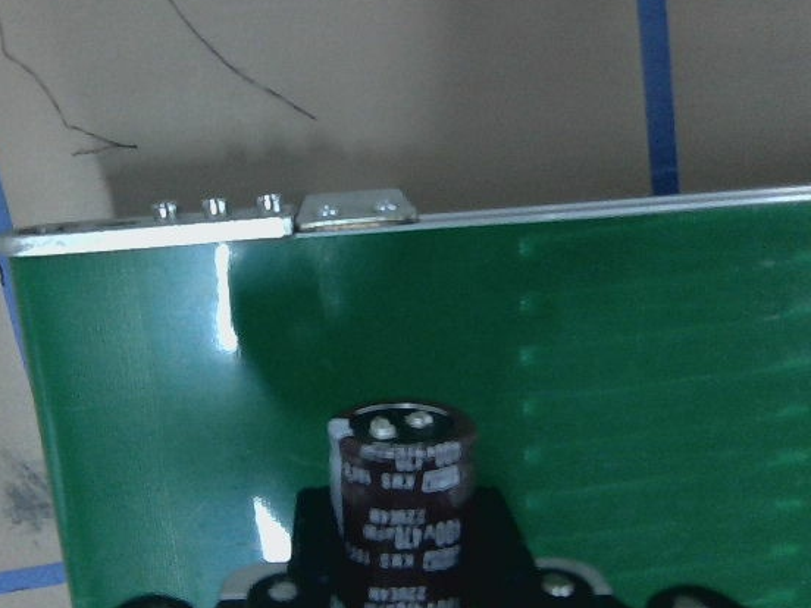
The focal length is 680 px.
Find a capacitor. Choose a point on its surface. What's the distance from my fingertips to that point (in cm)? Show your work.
Where the fingertips would meet: at (397, 529), depth ≈ 16.0 cm
Capacitor: at (401, 453), depth ≈ 13.4 cm
Ahead = object depth − fingertip depth = 13.4 − 16.0 = -2.6 cm
Right of the fingertips ≈ -0.1 cm
Down from the fingertips ≈ -2.5 cm
Total distance = √(ahead² + right² + down²) = √((-2.6)² + (-0.1)² + (-2.5)²) = 3.6 cm
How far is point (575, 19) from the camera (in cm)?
23.6
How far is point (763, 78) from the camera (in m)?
0.240
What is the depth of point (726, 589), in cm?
20.9
